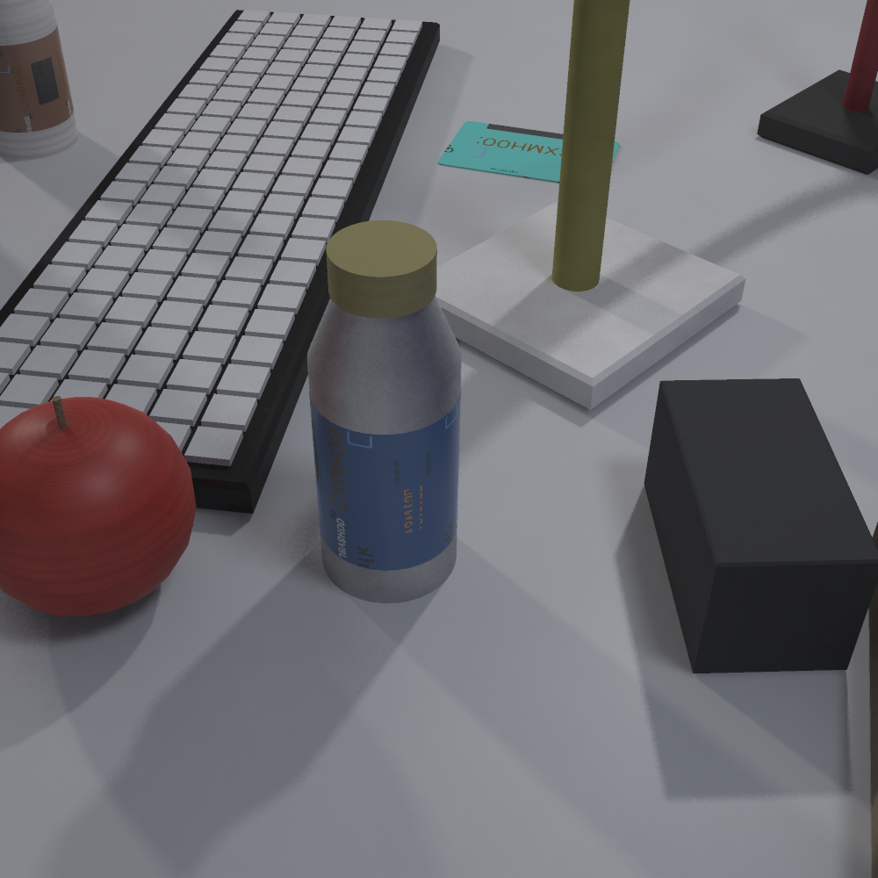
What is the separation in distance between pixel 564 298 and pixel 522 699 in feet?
0.641

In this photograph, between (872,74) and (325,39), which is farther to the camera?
(325,39)

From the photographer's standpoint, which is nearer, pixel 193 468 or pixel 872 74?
pixel 193 468

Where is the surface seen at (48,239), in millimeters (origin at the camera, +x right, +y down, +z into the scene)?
(-181, -93, 555)

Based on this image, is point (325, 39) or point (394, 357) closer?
point (394, 357)

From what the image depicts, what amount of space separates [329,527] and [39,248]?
0.848 feet

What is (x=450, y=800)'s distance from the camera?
1.067 feet

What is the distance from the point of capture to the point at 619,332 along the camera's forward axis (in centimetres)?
47.3

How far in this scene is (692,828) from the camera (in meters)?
0.319

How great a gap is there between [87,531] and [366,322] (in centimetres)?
9.9

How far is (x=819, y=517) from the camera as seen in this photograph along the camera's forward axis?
0.344m

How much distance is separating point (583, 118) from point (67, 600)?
0.254 meters

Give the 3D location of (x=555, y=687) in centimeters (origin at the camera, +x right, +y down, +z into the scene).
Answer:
(3.5, 7.4, 35.5)

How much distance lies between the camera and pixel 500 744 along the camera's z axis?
1.114ft

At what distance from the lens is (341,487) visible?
0.355 meters

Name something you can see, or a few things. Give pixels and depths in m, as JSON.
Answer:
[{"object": "card", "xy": [507, 151], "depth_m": 0.627}, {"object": "bottle", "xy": [385, 416], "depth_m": 0.333}]

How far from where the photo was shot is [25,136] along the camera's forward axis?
0.608 m

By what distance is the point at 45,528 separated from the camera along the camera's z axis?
335 mm
